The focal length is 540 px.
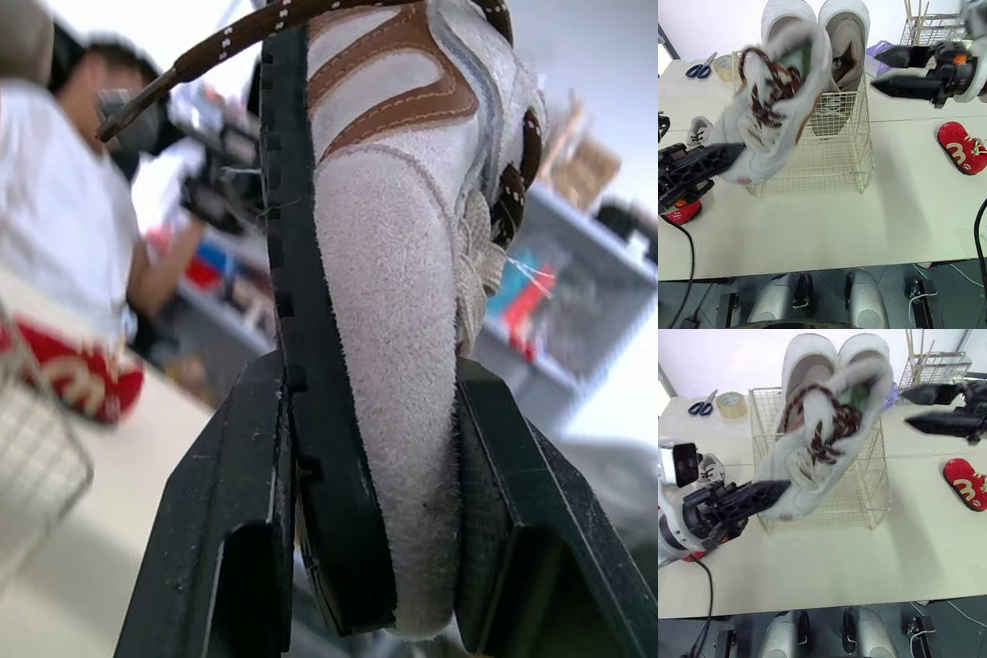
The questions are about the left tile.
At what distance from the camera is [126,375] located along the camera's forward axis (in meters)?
0.552

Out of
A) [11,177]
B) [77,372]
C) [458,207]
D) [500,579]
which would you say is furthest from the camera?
[11,177]

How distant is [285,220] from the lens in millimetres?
93

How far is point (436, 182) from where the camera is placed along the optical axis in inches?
3.57

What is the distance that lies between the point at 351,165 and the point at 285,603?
69 mm

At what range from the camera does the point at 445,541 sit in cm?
7.1

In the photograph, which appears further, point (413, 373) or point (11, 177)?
point (11, 177)

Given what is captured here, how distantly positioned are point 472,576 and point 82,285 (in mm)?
1049

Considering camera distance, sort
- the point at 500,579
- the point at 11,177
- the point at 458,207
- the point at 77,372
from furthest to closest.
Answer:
the point at 11,177
the point at 77,372
the point at 458,207
the point at 500,579

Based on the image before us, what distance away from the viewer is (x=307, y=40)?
5.14 inches

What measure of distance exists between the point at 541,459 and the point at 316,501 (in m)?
0.028

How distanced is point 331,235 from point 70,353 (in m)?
0.509

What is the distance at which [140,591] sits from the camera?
56 millimetres

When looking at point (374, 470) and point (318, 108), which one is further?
point (318, 108)

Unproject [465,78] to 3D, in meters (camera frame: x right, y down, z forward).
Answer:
(0.028, -0.052, 0.112)

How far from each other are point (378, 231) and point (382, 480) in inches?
1.47

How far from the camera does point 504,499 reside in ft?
0.202

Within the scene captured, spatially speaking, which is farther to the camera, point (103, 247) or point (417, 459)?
point (103, 247)

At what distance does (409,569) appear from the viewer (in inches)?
2.74

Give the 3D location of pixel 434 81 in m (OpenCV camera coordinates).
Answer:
(0.021, -0.051, 0.110)

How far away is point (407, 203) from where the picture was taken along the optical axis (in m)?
0.086

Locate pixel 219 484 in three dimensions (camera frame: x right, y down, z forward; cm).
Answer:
(-1.3, 1.8, 6.3)

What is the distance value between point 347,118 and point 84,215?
1072 millimetres
